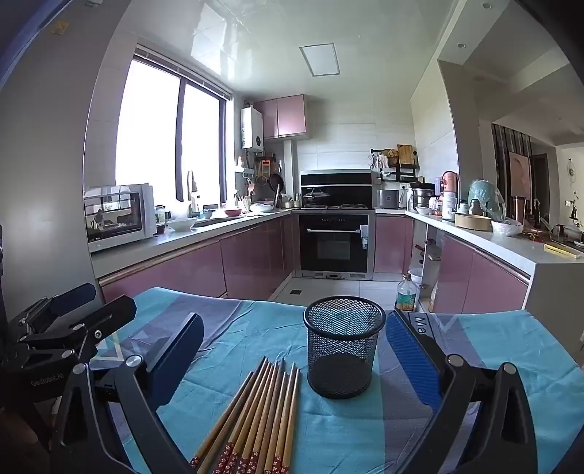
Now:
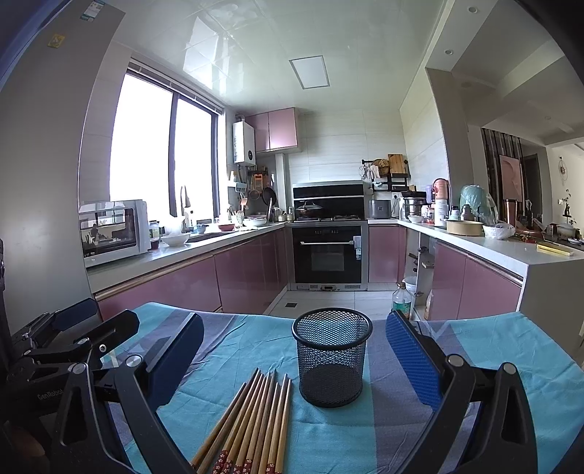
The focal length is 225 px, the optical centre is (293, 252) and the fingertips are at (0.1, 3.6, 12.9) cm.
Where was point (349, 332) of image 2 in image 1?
[361, 322]
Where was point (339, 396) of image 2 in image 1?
[348, 387]
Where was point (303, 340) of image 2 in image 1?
[315, 328]
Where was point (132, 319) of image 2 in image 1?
[129, 305]
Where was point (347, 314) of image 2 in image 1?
[359, 303]
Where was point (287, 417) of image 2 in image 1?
[295, 408]
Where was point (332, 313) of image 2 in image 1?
[344, 302]
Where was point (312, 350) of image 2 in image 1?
[323, 340]
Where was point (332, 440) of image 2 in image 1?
[340, 433]
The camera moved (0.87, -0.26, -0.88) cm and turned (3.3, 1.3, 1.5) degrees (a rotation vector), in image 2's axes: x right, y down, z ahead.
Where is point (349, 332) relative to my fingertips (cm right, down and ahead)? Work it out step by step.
Match in image 1: (361, 322)
Lens distortion: small
Without the rotation = (361, 322) rotated by (-3.3, -1.3, -1.5) degrees = (359, 334)
Disparity in x = 359 − 349 = 10 px
Pixels from centre = 359 − 293 = 66 px
Depth = (focal length × move right − pixels from centre × move ahead) / disparity = (225 × 0.87 − 66 × (-0.88)) / 10 = (195.75 − (-58.08)) / 10 = 253.83 / 10 = 25.4 cm
Right of the camera ≈ 6.8 cm
Down from the camera ≈ 9.8 cm
From the fingertips = (right, down, depth) − fingertips = (6.8, 9.8, 25.4) − (0.1, 3.6, 12.9) = (6.7, 6.2, 12.5) cm
Between the fingers? no
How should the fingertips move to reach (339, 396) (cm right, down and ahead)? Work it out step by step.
Match in image 1: (348, 387)
Lens distortion: too large to triangulate
Depth ≈ 21.0 cm
Right of the camera ≈ 5.1 cm
Down from the camera ≈ 16.2 cm
From the fingertips = (right, down, depth) − fingertips = (5.1, 16.2, 21.0) − (0.1, 3.6, 12.9) = (5.0, 12.6, 8.1) cm
Between the fingers? no
